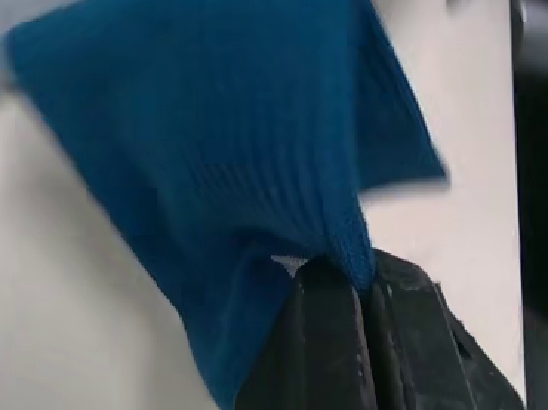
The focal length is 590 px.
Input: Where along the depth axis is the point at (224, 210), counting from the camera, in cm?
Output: Depth: 10.2 centimeters.
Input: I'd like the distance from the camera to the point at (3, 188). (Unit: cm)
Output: I'd say 18.9 centimeters.
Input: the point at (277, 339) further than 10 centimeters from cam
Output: No.
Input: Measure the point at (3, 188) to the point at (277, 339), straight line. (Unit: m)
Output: That's roughly 0.150 meters.
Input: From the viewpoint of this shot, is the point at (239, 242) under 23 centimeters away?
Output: Yes.
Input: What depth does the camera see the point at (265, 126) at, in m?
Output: The camera is 0.084 meters from the point at (265, 126).
